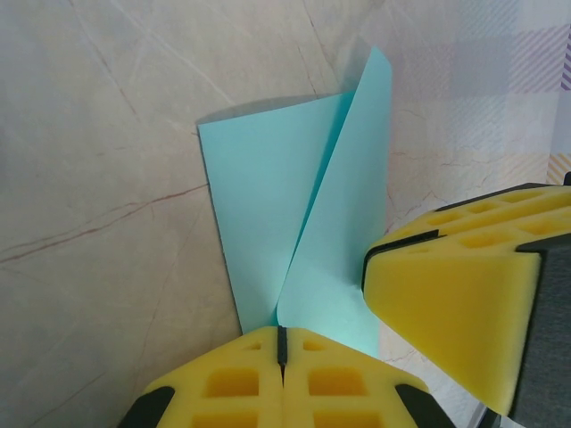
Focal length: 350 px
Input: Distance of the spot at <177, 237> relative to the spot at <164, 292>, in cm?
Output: 1.1cm
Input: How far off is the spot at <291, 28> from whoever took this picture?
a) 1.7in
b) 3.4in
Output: b)
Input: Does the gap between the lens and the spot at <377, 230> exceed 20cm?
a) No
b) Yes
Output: a)
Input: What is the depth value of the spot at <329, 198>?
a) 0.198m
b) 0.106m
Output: b)
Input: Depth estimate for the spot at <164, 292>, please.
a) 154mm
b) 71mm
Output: b)
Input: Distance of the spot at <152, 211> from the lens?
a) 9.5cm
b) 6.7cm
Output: b)
